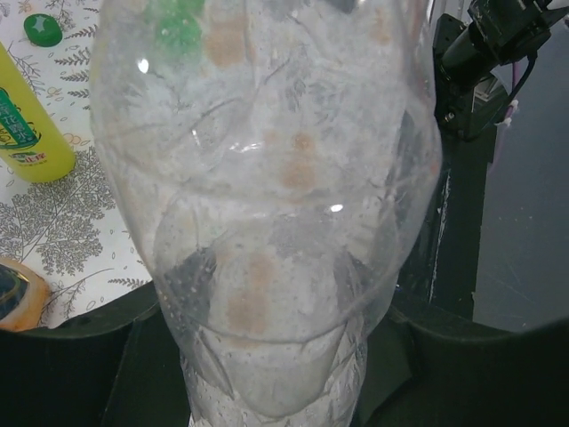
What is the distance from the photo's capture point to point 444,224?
40.5 centimetres

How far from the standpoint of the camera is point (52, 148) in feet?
0.886

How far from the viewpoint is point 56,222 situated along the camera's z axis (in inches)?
11.63

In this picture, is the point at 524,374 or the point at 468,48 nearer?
the point at 524,374

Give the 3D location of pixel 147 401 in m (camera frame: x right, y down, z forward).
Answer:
(-0.029, 0.041, 0.076)

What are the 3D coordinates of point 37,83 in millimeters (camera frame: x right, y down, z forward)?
(-227, -126, 326)

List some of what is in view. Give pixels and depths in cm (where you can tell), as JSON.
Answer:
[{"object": "clear bottle", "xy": [267, 178]}, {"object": "slim yellow bottle", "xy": [27, 124], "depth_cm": 23.2}]

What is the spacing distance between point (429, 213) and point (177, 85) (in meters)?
0.321

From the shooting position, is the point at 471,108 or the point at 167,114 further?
the point at 471,108

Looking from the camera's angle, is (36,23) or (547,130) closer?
(36,23)

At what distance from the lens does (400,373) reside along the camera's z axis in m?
0.071

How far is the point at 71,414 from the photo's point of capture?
0.178ft

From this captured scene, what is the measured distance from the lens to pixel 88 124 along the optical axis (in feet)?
1.069

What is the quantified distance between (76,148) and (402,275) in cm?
34.9

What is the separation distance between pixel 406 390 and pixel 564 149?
1.981 ft

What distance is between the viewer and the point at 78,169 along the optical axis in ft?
1.026

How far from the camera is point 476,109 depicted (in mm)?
463

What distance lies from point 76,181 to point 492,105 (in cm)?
51.3
